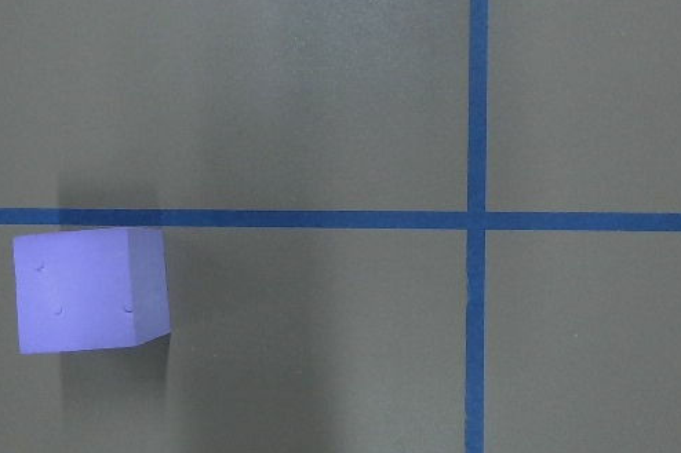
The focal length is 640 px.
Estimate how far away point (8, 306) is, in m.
0.39
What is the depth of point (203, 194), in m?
0.38
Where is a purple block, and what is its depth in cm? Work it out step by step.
Pixel: (91, 287)
Endpoints: (17, 294), (166, 284)
Size in the image = √((166 - 17)² + (294 - 284)²) = 149 px
Physical size ≈ 8.0 cm
Distance = focal length × physical size / size in the image = 640 × 8.0 / 149 = 34.4 cm
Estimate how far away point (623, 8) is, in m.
0.35
